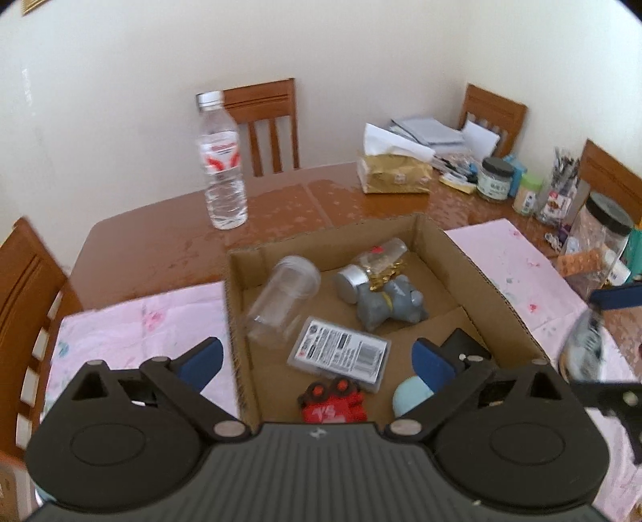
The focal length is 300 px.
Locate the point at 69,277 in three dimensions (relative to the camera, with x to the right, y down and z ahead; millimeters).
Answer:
(-448, 13, 402)

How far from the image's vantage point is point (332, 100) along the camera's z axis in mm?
1126

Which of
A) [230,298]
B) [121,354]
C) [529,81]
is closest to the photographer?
[230,298]

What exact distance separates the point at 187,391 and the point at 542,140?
138.9 centimetres

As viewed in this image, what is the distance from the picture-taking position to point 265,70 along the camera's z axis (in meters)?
0.958

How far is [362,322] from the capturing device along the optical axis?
302 mm

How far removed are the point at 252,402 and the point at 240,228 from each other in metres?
0.315

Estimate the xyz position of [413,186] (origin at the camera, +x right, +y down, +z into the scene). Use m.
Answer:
(0.179, -0.157, 0.526)

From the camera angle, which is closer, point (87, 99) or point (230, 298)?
point (230, 298)

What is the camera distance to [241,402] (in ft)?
0.627

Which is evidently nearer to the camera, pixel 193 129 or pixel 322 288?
pixel 322 288

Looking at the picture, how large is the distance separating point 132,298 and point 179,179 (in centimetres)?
93.1

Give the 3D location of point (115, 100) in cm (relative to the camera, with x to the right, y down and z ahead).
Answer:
(-77.1, -64.5, 80.9)

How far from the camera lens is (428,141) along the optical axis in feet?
3.473

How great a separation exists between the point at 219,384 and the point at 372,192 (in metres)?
0.416

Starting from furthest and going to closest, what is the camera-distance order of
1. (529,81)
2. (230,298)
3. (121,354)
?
(529,81) > (121,354) > (230,298)

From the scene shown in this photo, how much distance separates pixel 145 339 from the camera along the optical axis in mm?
309

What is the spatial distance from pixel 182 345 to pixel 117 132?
1068 millimetres

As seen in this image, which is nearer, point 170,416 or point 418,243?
point 170,416

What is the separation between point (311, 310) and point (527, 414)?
0.922ft

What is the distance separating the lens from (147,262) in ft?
1.375

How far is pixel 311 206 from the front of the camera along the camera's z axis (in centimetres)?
51.3

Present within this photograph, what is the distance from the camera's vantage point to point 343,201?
0.522 m
